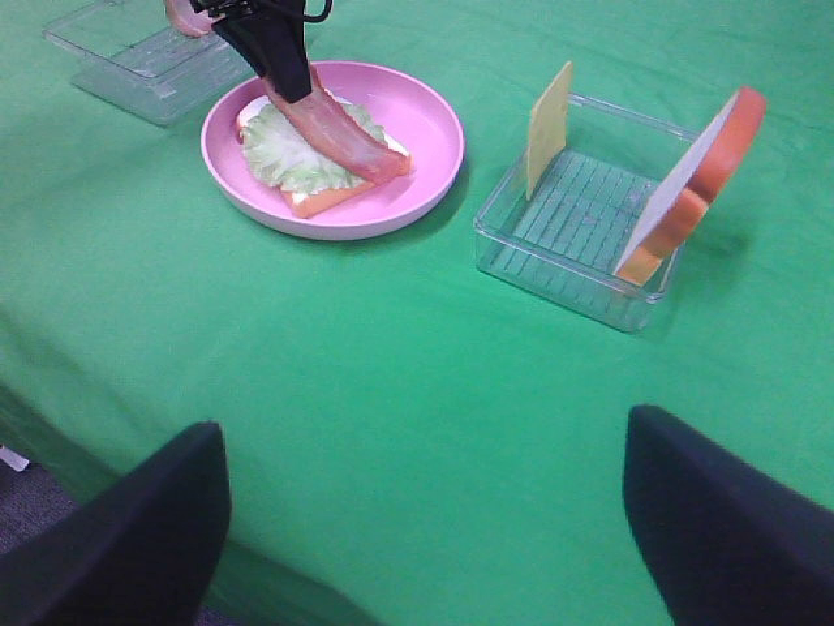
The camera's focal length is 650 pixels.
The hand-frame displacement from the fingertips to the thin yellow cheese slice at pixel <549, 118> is 0.113 metres right, 0.014 metres up and 0.426 metres forward.
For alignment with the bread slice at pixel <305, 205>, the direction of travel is left.
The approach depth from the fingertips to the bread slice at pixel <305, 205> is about 0.371 metres.
